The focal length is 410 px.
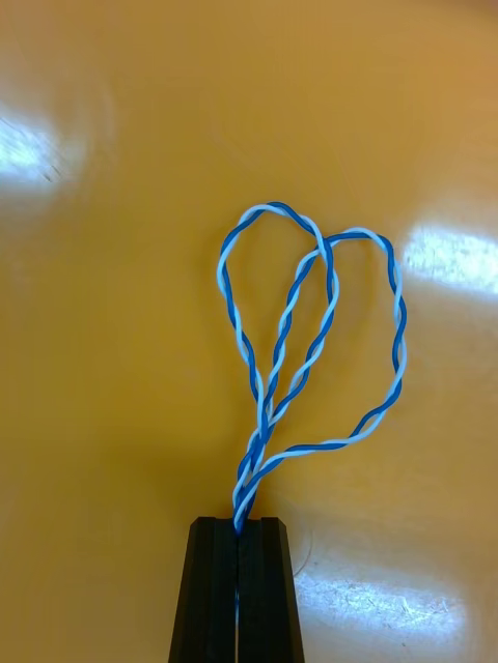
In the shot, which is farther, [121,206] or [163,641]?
[163,641]

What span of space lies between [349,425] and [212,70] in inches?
3.57

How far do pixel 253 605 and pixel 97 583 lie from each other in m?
0.056

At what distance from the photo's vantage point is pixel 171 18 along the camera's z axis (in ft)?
0.286

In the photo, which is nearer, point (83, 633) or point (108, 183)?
point (108, 183)

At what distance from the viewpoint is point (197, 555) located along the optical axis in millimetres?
91

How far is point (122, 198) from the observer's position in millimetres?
94

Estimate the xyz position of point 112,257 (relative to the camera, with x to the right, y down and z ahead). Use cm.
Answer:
(-3.0, -1.8, 9.7)

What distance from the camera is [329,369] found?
10.4 centimetres

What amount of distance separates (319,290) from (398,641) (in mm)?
107

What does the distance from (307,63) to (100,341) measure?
7.9 centimetres

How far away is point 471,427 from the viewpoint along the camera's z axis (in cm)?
10.7

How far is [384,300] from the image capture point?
10.0cm

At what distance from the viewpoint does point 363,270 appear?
0.324 ft

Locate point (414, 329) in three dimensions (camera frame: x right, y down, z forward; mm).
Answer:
(43, 0, 101)

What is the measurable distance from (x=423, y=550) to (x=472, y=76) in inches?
4.75

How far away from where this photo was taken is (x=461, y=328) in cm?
10.1

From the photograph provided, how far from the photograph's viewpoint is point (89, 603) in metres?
0.114

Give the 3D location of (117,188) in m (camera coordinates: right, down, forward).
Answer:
(-0.028, -0.033, 0.094)

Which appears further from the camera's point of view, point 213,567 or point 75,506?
point 75,506

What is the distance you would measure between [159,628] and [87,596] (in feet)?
0.073
